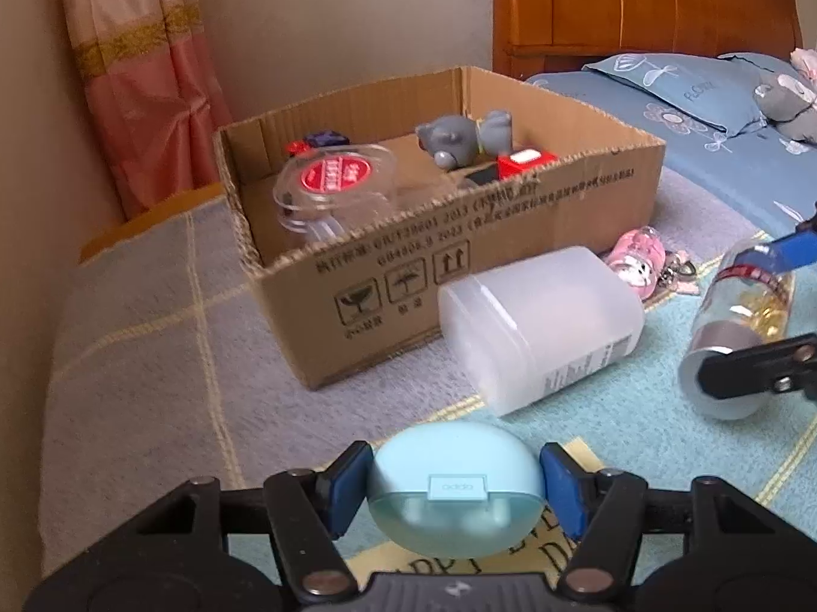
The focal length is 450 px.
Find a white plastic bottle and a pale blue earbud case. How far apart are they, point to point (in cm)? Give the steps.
White plastic bottle: at (541, 326), depth ≈ 18.7 cm
Pale blue earbud case: at (455, 497), depth ≈ 12.1 cm
Gap in the image plane ≈ 6.2 cm
Depth gap = 18.7 - 12.1 = 6.6 cm
Distance = √(gap in the image plane² + depth gap²) = √(6.2² + 6.6²) = 9.1 cm
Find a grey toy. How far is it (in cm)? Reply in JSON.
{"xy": [463, 138], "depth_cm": 30.5}
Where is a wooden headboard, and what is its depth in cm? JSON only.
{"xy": [643, 3], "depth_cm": 91.3}
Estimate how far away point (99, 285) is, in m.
0.278
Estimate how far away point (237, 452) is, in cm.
19.2
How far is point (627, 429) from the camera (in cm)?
19.8
